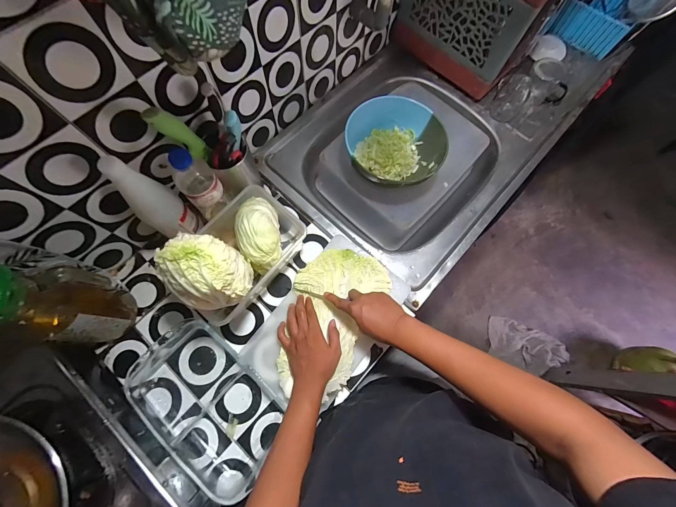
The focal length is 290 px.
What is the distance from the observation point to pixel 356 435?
33.8 cm

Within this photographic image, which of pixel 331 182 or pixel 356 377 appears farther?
pixel 331 182

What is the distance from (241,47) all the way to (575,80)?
0.850 m

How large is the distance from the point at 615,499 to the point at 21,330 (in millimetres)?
756

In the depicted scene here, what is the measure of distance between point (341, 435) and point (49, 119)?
0.517 m

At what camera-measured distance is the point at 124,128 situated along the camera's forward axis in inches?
17.02

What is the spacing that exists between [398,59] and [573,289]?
1449 mm

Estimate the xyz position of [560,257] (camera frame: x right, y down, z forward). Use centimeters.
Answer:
(116.3, 2.3, 153.9)

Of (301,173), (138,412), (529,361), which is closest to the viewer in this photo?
(138,412)

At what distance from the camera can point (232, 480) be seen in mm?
500

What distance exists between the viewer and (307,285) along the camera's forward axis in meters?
0.598

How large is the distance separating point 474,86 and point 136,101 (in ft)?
2.363

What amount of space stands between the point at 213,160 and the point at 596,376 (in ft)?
4.487

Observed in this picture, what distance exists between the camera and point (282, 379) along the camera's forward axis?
547mm

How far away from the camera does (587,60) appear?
2.614 ft

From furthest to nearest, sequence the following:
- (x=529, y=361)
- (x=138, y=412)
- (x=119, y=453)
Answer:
(x=529, y=361) → (x=138, y=412) → (x=119, y=453)

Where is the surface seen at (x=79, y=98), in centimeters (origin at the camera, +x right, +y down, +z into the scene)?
(-32.0, -19.1, 36.4)

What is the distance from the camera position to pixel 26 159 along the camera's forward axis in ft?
1.197

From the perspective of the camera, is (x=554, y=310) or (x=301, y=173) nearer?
(x=301, y=173)

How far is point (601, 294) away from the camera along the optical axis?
58.08 inches

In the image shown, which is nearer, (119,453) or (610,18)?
(119,453)

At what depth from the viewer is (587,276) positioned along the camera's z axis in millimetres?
1508

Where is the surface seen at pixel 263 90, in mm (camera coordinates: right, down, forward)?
(-147, -319, 577)
